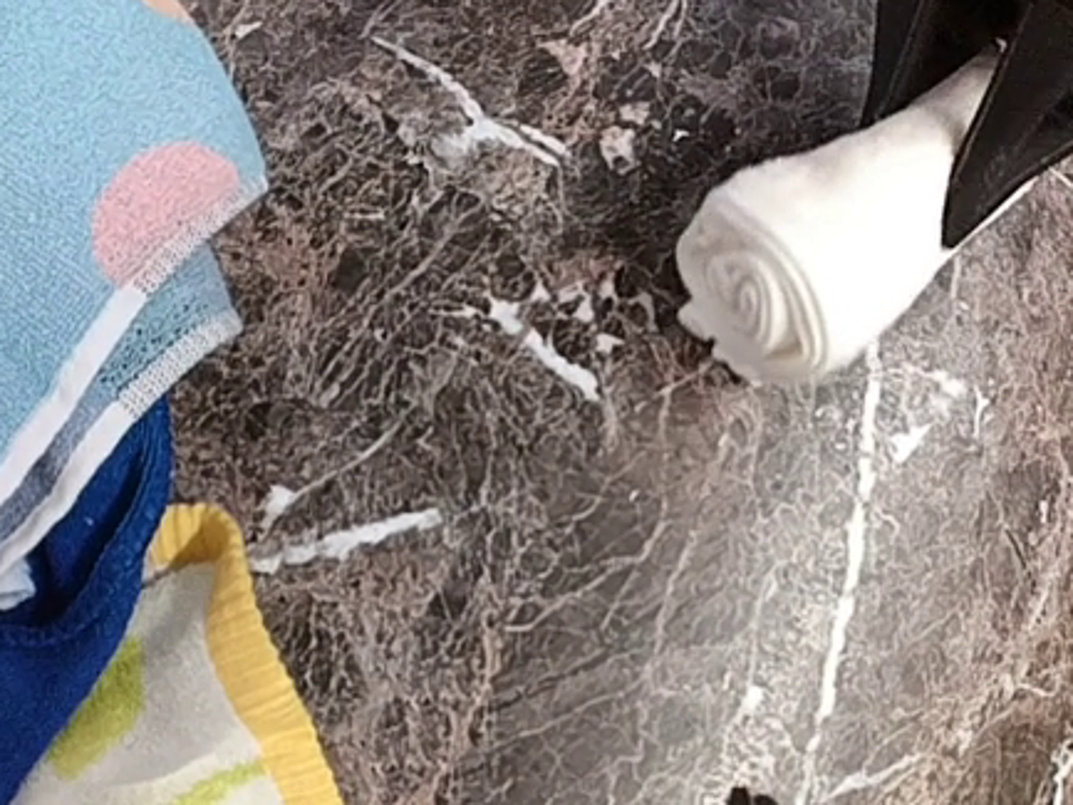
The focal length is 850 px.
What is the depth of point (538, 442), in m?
0.226
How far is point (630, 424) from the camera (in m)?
0.235
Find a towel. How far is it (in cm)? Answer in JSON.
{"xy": [806, 253], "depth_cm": 19.6}
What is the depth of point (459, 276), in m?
0.231
